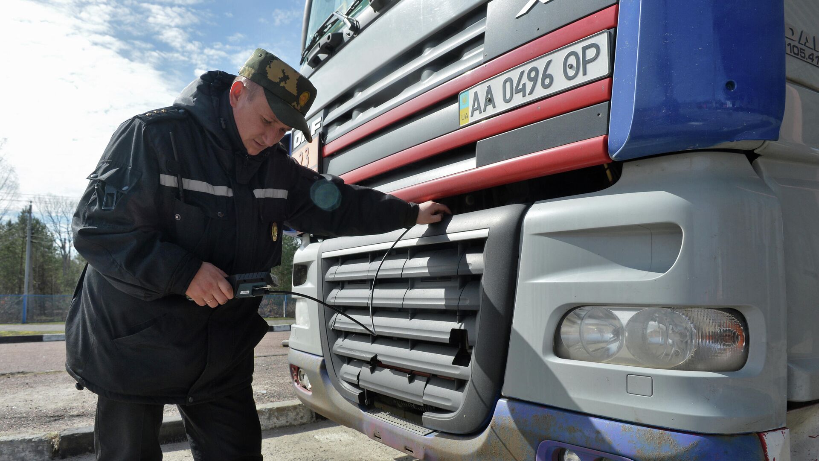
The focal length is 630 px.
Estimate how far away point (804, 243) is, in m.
1.398
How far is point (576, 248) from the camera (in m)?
1.435
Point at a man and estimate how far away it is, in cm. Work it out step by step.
Location: (190, 245)
Edges: (114, 459), (278, 62)
Apparent size = sqrt((278 - 114)**2 + (459 - 62)**2) = 430 px
Real size ~ 121.8 cm
Depth = focal length * real size / apparent size = 630 * 121.8 / 430 = 178.5 cm
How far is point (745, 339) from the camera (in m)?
1.285
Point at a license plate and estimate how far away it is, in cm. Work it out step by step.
Location: (538, 78)
Edges: (460, 111), (608, 50)
Apparent size = sqrt((608 - 460)**2 + (111 - 50)**2) = 160 px
Real size ~ 40.5 cm
Depth = focal length * real size / apparent size = 630 * 40.5 / 160 = 159.5 cm
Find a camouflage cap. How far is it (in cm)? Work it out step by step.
Location: (282, 88)
Edges: (253, 52), (312, 140)
Apparent size = sqrt((312 - 253)**2 + (140 - 52)**2) = 106 px
Real size ~ 31.3 cm
Depth = focal length * real size / apparent size = 630 * 31.3 / 106 = 186.0 cm
